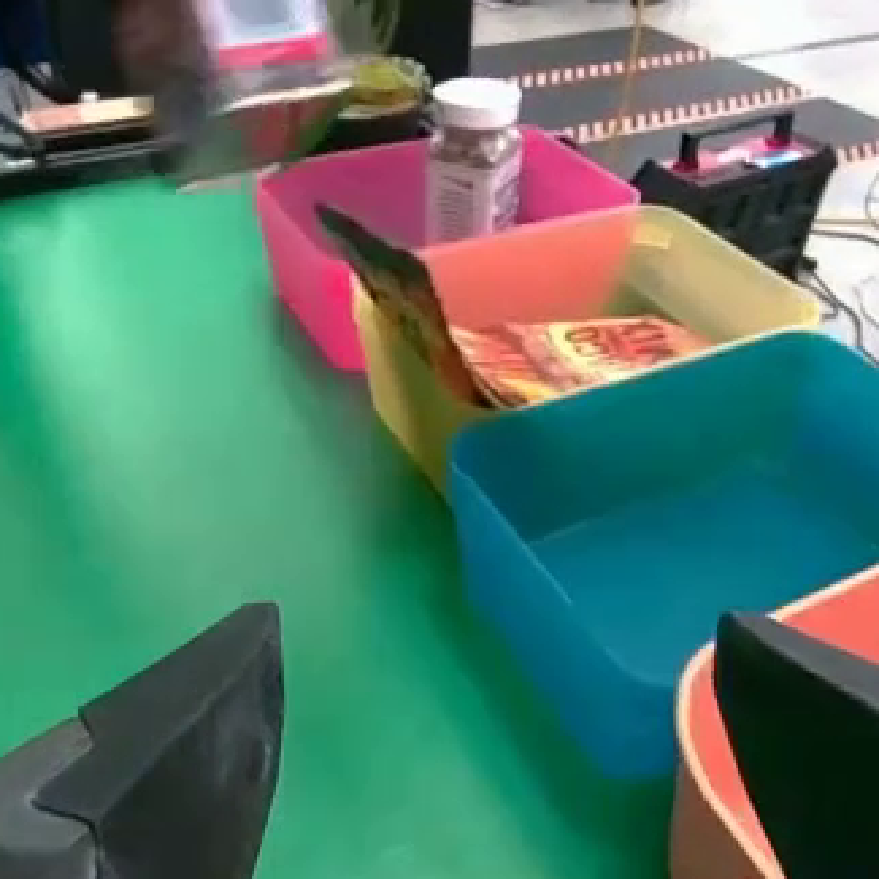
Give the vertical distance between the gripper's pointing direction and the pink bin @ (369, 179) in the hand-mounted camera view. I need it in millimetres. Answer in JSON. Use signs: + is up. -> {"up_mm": 45}
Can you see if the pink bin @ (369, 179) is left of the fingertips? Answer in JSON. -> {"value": true}
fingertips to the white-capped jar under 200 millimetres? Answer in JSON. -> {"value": false}
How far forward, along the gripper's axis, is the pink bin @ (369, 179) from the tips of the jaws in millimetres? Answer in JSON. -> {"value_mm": 441}
